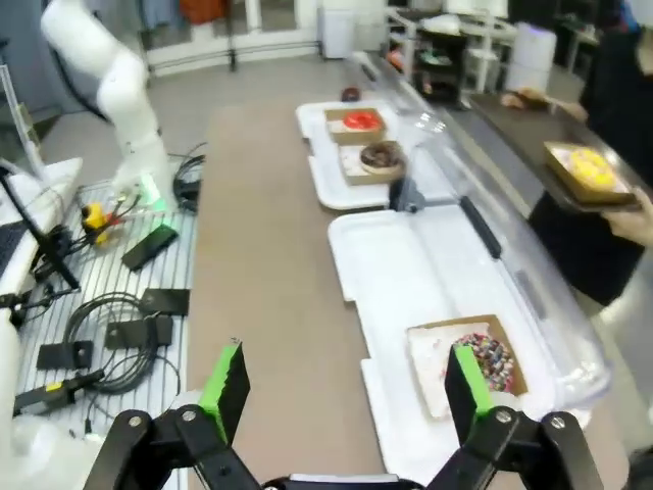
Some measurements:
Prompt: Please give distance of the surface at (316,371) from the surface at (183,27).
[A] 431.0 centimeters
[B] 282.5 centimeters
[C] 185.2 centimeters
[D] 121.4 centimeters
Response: [A]

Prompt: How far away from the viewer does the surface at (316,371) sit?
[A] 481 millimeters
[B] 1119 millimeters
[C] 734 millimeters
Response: [A]

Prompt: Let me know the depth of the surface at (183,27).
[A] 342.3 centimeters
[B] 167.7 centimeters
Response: [A]

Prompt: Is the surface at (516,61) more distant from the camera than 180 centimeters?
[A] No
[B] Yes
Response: [B]

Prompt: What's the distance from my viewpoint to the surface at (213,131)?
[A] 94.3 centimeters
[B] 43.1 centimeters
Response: [A]

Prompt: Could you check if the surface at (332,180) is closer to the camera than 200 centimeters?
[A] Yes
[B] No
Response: [A]

